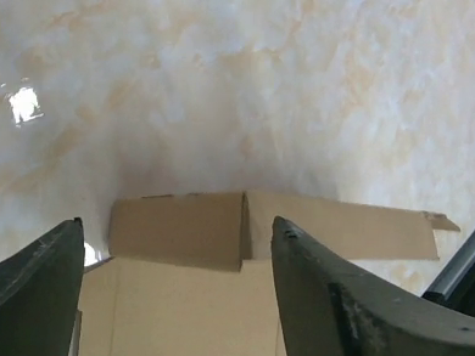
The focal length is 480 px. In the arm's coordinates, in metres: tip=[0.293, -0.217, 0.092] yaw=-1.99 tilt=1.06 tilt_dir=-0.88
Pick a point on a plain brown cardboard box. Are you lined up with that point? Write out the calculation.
Plain brown cardboard box: pixel (182, 355)
Spot straight below the gripper: (71, 217)
Gap right in the image: about 0.066 m
Gap up in the image: about -0.077 m
Image right, in the arm's axes = (cos(yaw), sin(yaw)) = (cos(-1.99), sin(-1.99)) = (-0.407, -0.913)
Image up, in the arm's axes = (-sin(yaw), cos(yaw)) = (0.913, -0.407)
Move = gap right * image right + gap up * image up = 0.066 * (-0.407, -0.913) + (-0.077) * (0.913, -0.407) = (-0.097, -0.029) m
Goal = tip + move = (0.293, -0.217) + (-0.097, -0.029) = (0.196, -0.246) m
Length of the move = sqrt((-0.097)^2 + (-0.029)^2) = 0.101 m
Lined up (within 0.02 m)? 0.101 >= 0.02, so no
